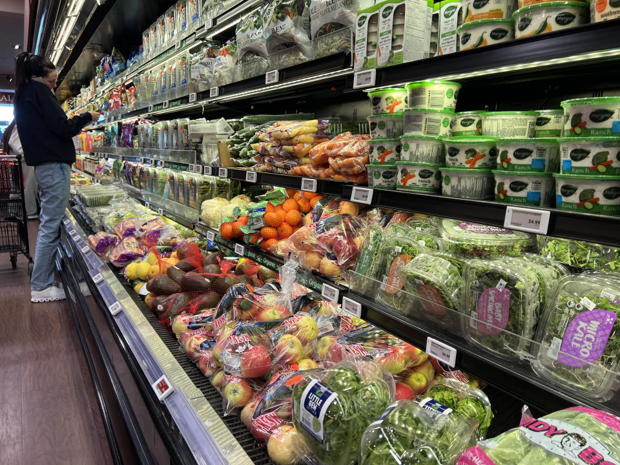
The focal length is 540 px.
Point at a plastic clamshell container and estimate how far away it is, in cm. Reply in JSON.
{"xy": [500, 306], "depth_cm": 101.3}
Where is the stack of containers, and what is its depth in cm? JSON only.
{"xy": [426, 134], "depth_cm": 118.8}
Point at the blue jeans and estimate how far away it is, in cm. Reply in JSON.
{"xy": [50, 220], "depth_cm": 319.5}
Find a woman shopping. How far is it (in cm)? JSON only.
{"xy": [46, 160], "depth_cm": 307.4}
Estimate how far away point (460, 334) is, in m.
1.068
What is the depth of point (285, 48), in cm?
163.3
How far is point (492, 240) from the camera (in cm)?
113.4
